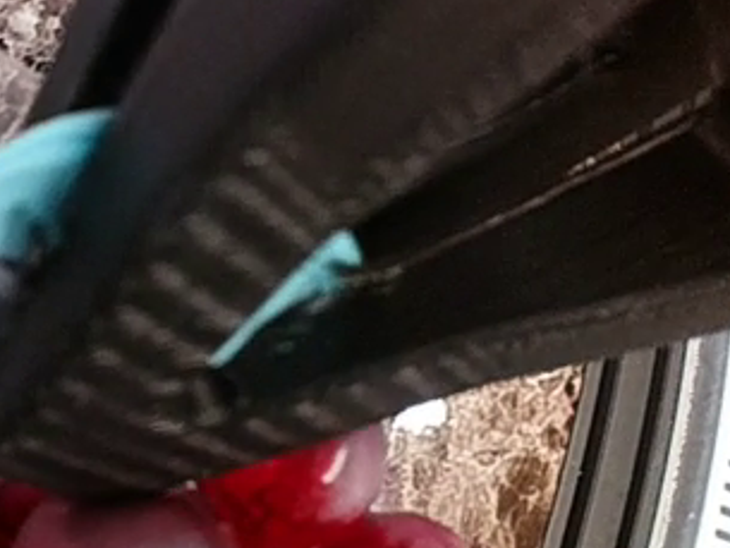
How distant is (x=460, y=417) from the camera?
290 millimetres

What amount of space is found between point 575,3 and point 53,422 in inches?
1.55

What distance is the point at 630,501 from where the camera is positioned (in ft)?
1.054

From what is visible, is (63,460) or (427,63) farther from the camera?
(63,460)

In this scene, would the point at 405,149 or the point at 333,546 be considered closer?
the point at 405,149

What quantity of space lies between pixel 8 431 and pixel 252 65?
3.1cm

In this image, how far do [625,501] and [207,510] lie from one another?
0.293m

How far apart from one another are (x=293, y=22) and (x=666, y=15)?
40 mm

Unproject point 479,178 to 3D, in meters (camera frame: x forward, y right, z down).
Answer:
(0.062, 0.009, -0.007)

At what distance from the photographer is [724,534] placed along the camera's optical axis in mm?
345

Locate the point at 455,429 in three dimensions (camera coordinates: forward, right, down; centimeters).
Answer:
(28.8, 3.3, 5.5)

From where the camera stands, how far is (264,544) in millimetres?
78

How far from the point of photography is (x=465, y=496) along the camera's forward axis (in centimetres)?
28.5

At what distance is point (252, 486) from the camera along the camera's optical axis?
75mm

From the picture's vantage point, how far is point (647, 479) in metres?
0.328

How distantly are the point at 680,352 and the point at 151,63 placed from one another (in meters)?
0.352

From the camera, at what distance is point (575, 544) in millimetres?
304

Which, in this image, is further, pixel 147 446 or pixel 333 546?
pixel 333 546

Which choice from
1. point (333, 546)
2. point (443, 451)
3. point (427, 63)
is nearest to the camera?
point (427, 63)

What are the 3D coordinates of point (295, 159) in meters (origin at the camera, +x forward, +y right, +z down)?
(0.035, -0.003, -0.005)

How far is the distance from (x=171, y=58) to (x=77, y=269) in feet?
0.043

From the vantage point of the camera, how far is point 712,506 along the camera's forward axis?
0.344 meters

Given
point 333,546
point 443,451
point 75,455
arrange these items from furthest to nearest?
1. point 443,451
2. point 333,546
3. point 75,455
